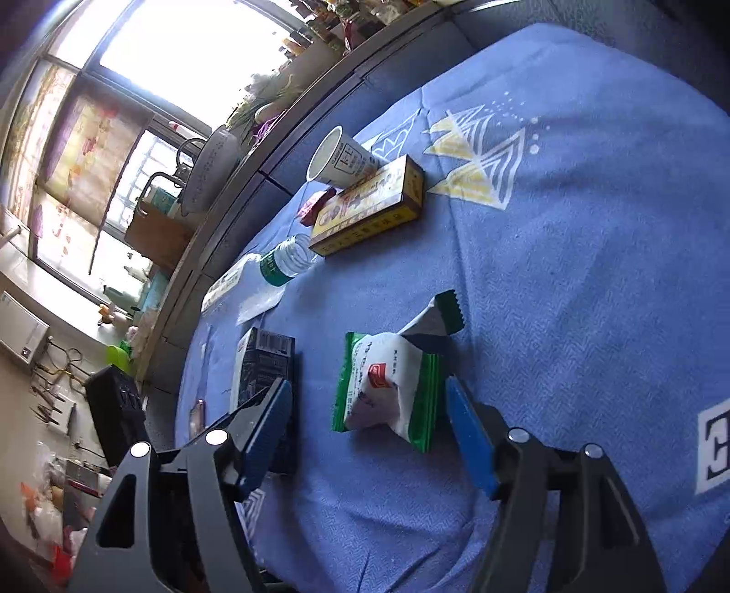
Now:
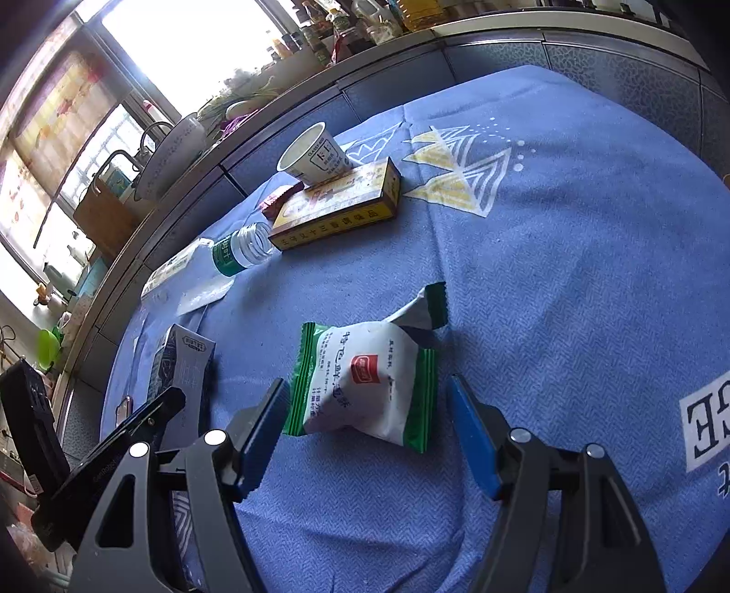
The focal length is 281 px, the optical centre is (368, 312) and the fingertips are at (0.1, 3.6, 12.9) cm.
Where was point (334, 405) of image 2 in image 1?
[363, 406]
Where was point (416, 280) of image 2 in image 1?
[440, 284]
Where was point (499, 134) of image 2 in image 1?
[513, 112]
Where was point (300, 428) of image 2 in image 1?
[342, 425]
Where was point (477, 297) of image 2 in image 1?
[495, 300]
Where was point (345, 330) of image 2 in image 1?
[370, 340]
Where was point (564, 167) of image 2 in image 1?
[581, 143]
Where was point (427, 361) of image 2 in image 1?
[431, 367]
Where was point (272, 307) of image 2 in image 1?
[321, 315]
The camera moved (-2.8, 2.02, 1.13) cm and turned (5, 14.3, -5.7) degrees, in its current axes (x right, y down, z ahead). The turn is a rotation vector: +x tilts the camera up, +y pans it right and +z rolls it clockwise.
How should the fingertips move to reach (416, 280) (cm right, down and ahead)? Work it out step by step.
In image 1: (440, 284)
Lens distortion: small
Corrected for the turn = (440, 284) rotated by (-5, -14.3, 5.7) degrees = (369, 313)
Shift in x = 369 - 416 = -47 px
Pixels from centre = 369 - 368 = 1 px
Depth = (focal length × move right - pixels from centre × move ahead) / shift = (281 × (-2.8) - 1 × 1.13) / (-47) = (-786.8 - 1.13) / (-47) = -787.93 / (-47) = 16.8 cm
Right of the camera = (x - centre x) × depth / focal length = (416 - 368) × 16.8 / 281 = 2.9 cm
Down from the camera = (y - centre y) × depth / focal length = (280 - 312) × 16.8 / 281 = -1.9 cm
Offset = (right, down, depth) - fingertips = (2.9, -1.9, 16.8) - (0.1, 3.6, 12.9) = (2.8, -5.5, 3.9) cm
Would the fingertips close on that exact spot? no
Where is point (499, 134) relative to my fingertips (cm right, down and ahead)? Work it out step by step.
In image 1: (513, 112)
Lens distortion: too large to triangulate
Depth by eye ≈ 19.6 cm
Right of the camera ≈ 11.9 cm
Down from the camera ≈ -16.2 cm
Offset = (right, down, depth) - fingertips = (11.9, -16.2, 19.6) - (0.1, 3.6, 12.9) = (11.8, -19.8, 6.7) cm
Would the fingertips close on that exact spot? no
